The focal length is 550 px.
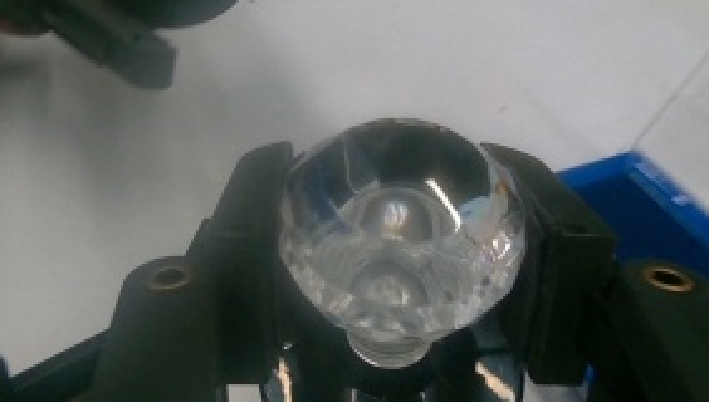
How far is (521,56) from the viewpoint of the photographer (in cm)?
30.5

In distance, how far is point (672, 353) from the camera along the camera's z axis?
0.06 metres

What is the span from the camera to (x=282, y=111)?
263 millimetres

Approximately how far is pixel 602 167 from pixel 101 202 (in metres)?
0.20

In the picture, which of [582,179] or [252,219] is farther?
[582,179]

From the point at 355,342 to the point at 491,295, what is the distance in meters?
0.02

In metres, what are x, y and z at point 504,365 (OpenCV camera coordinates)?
(0.024, 0.026, 0.089)

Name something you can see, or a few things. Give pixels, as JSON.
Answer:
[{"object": "clear faceted knob", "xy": [395, 222]}]

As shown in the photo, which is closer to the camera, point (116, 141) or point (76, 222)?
point (76, 222)

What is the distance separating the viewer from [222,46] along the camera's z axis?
0.989 ft

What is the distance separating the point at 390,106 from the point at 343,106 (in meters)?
0.02

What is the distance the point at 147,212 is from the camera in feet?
0.71

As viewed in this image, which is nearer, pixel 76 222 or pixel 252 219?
pixel 252 219

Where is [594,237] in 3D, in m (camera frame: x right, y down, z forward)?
(0.033, 0.005, 0.075)

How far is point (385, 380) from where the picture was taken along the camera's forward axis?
0.282 ft

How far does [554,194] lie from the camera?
0.282ft

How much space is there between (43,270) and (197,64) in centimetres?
13.9

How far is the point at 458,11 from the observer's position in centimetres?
34.1
